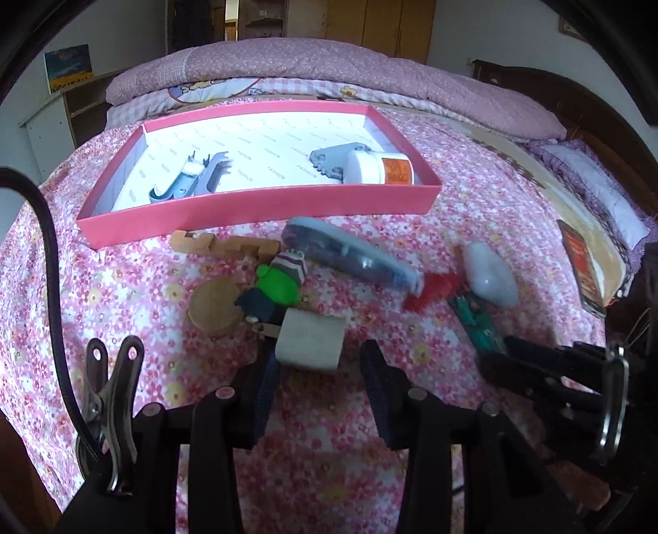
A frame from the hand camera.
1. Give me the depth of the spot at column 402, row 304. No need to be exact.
about 6in
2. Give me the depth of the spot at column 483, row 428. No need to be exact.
about 2in
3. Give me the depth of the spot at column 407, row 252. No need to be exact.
about 7in
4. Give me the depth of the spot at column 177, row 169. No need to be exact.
about 8in
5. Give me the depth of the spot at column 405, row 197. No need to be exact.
about 7in
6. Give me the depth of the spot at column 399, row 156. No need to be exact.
about 6in
